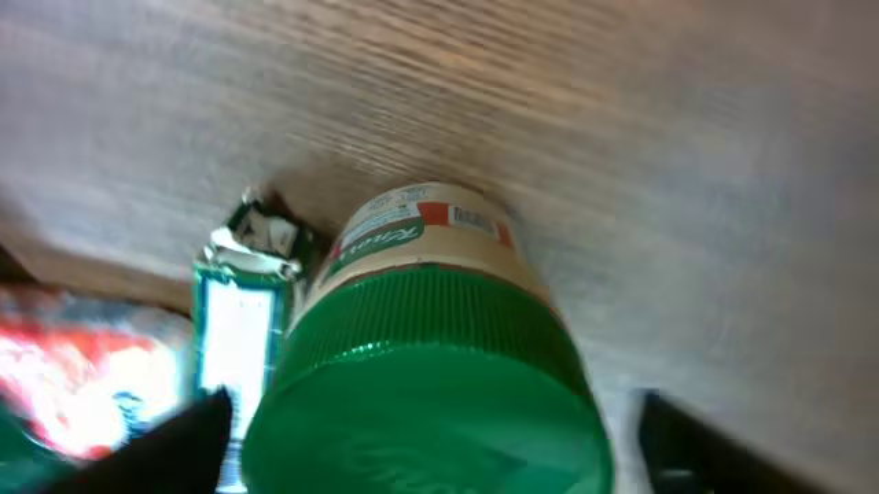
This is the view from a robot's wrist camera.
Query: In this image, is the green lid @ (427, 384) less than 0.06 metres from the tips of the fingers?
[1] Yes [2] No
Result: 1
